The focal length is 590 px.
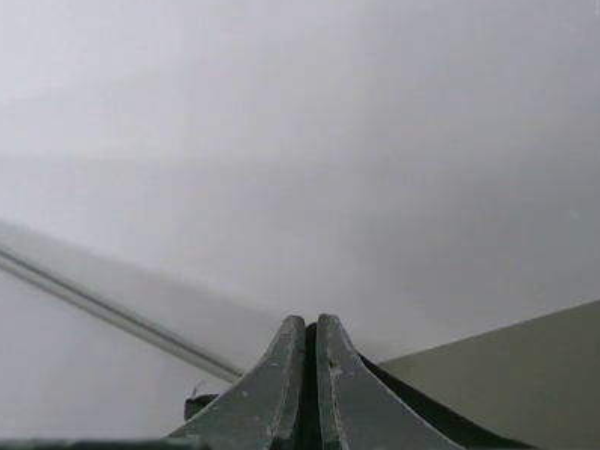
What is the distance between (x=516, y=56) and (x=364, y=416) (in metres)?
0.52

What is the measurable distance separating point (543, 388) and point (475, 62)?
0.45m

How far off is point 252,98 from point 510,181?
11.75 inches

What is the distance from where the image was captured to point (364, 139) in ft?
2.13

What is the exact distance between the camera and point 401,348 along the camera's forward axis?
1007 mm

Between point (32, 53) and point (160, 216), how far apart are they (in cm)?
27.6

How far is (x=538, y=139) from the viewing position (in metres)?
0.59

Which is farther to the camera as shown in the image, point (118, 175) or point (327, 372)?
point (118, 175)

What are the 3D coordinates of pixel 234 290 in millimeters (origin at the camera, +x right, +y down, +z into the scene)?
(-106, 107, 966)

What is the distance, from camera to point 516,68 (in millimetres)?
537

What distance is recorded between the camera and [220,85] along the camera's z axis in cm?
62.7

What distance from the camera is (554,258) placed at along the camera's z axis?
738mm

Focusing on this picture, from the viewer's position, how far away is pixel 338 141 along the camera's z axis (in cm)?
65.7

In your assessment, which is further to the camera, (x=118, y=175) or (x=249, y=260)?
(x=249, y=260)

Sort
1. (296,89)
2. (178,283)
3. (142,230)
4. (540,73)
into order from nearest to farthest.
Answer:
(540,73)
(296,89)
(142,230)
(178,283)

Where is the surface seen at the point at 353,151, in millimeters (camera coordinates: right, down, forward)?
(61, -82, 667)

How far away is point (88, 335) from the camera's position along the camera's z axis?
1063 millimetres

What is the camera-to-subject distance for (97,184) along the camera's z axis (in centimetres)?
81.3

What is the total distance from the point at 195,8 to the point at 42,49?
7.62 inches

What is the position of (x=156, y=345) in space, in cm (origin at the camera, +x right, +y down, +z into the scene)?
(-27.3, 22.8, 112.9)

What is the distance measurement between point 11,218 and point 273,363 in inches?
36.80

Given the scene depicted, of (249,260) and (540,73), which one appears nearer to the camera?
(540,73)

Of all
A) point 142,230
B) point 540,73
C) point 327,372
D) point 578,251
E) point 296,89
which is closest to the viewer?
point 327,372
